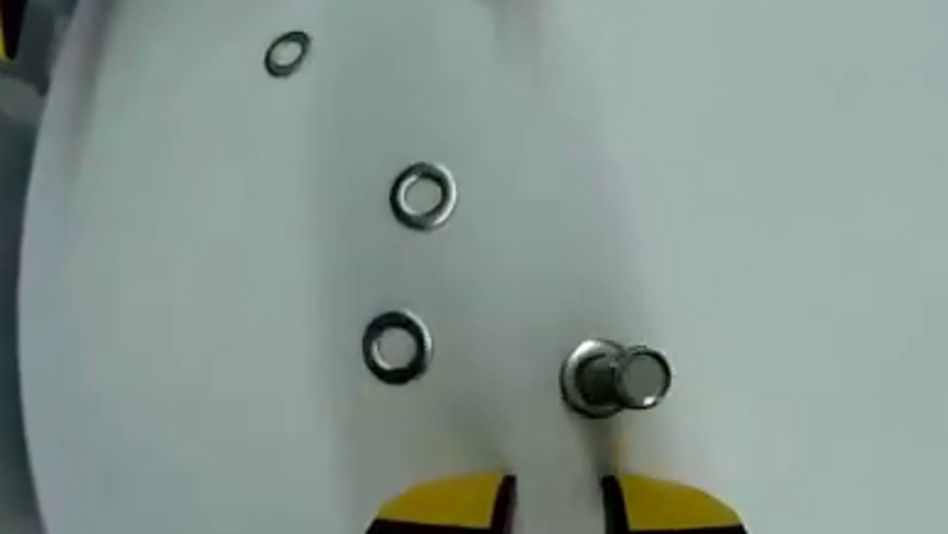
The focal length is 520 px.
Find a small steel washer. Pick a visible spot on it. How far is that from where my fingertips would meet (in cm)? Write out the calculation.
Where the fingertips would meet: at (553, 488), depth ≈ 12.5 cm
Small steel washer: at (398, 319), depth ≈ 13.3 cm
Forward = object depth - fingertip depth = 13.3 - 12.5 = 0.8 cm
Right of the fingertips ≈ -4.1 cm
Down from the fingertips ≈ -4.4 cm
Distance = √(forward² + right² + down²) = √(0.8² + (-4.1)² + (-4.4)²) = 6.1 cm
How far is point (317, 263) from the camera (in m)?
0.14
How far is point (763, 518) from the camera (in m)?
0.12
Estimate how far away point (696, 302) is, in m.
0.13
